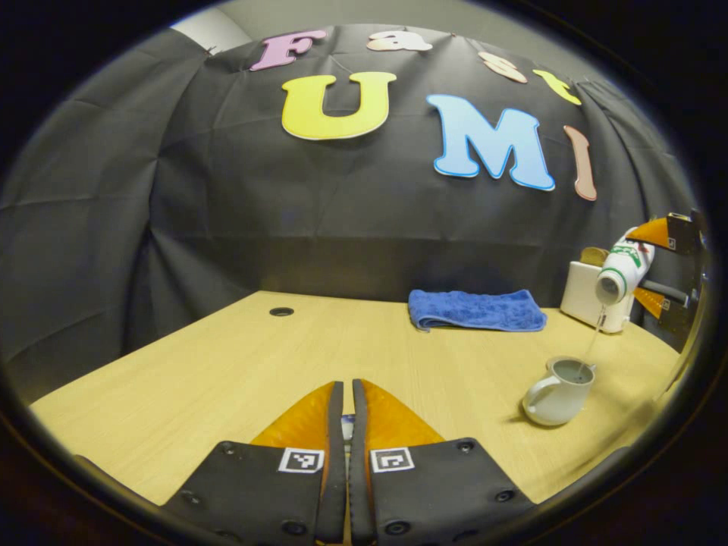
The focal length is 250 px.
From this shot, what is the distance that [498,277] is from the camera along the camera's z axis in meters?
0.615

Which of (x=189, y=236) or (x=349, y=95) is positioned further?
(x=189, y=236)

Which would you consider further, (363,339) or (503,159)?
(503,159)

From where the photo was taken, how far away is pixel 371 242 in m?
0.623

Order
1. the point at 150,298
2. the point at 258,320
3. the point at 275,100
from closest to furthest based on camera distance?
the point at 258,320 → the point at 275,100 → the point at 150,298

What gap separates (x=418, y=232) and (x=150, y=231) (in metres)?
0.866

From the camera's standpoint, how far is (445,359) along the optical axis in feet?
1.192

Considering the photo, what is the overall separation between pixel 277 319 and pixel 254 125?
64.2 centimetres

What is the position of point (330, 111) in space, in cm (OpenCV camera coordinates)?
(-8.4, -53.1, 54.4)

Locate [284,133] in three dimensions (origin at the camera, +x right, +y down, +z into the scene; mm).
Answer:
(-215, -454, 551)

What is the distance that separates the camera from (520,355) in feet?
1.171

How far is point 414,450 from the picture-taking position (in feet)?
0.201

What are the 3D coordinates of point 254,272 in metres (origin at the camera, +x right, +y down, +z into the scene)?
(-0.330, -0.002, 0.671)

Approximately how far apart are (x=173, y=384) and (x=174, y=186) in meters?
0.711

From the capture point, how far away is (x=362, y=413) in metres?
0.094

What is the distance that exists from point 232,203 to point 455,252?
25.32 inches

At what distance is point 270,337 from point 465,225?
0.556 m

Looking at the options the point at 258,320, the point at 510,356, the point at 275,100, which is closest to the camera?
the point at 510,356

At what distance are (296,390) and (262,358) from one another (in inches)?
3.98

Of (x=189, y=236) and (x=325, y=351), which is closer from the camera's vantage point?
(x=325, y=351)

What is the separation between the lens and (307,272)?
665 mm

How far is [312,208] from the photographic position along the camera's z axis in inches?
24.12

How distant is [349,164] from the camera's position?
59.0cm
